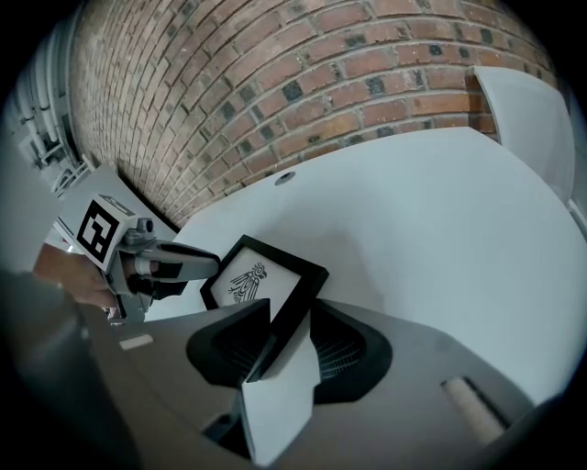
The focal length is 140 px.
What's the camera depth reading for the spot at pixel (181, 217)? Measure in m. Answer in JSON. -> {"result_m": 0.820}
Please compare the spot at pixel (244, 277) and the spot at pixel (388, 138) and say which is nearer to the camera. Answer in JSON. -> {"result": "spot at pixel (244, 277)"}
What depth does the camera see the spot at pixel (227, 156) at? Measure in m. Answer in JSON. -> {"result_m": 0.408}
Compared to the spot at pixel (399, 159), how much farther from the lens is the spot at pixel (258, 164)? Measure in m. Answer in JSON. -> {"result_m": 0.238}
